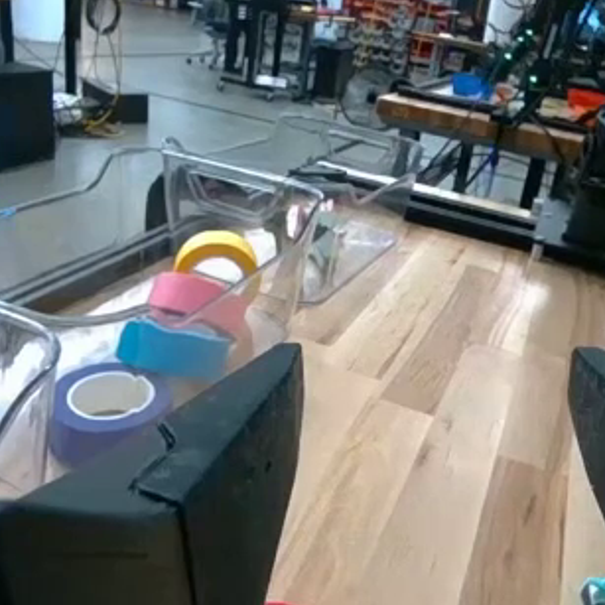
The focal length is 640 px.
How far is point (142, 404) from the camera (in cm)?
33.6
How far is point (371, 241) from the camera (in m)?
0.689
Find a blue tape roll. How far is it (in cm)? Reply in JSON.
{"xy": [113, 401], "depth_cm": 33.2}
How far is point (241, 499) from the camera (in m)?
0.074
